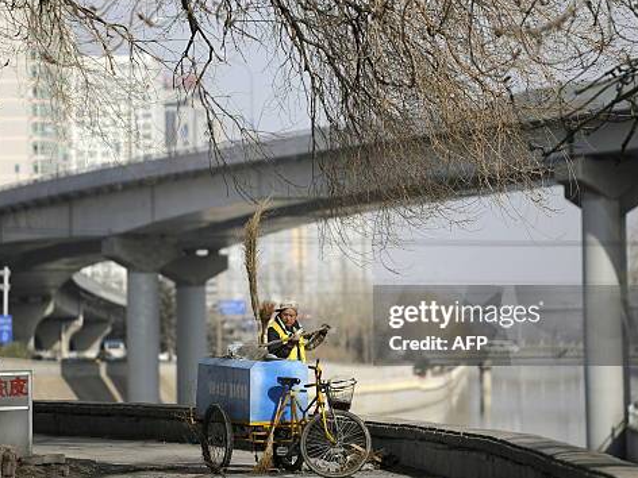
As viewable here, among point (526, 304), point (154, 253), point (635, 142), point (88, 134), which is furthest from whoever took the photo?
point (154, 253)

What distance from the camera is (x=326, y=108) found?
14.0 metres

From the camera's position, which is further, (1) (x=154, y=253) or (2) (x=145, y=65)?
(1) (x=154, y=253)

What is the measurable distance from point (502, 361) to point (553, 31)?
18.2 meters

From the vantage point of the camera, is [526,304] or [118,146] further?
[526,304]

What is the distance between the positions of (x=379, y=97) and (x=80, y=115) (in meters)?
3.75

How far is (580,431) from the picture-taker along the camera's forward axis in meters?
68.5

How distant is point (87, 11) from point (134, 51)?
1.80 feet

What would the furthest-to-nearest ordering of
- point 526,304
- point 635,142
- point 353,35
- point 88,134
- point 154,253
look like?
point 154,253 → point 635,142 → point 526,304 → point 88,134 → point 353,35

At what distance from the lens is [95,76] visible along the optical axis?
606 inches

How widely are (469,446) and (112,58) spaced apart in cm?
491

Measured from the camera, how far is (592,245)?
153 feet

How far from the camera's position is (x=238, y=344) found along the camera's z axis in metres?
17.5

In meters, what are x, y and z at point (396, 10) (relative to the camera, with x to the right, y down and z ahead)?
(0.60, -1.76, 12.54)

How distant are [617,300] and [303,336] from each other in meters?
30.8

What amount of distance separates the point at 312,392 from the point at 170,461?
2.45m

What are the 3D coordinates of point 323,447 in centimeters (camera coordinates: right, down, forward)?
(5, 205, 1611)

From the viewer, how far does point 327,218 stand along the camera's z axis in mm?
15259

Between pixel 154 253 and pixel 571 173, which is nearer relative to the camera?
pixel 571 173

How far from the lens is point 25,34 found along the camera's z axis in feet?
50.9

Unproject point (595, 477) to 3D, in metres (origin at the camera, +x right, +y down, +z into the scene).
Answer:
(1.95, 1.69, 11.62)

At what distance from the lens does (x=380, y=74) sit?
13161 mm

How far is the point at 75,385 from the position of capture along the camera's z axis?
79733mm
